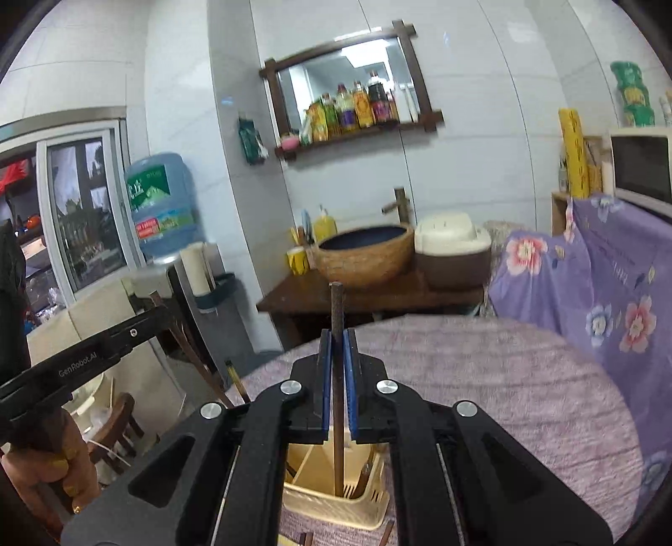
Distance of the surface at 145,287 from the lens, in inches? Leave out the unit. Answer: 31.4
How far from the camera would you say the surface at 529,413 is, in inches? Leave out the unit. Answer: 10.4
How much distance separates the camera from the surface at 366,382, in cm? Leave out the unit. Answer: 8.5
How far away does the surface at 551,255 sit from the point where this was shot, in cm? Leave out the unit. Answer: 55.1
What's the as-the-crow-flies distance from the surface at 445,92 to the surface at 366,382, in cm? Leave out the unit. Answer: 119.4
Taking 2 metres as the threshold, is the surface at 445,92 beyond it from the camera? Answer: no
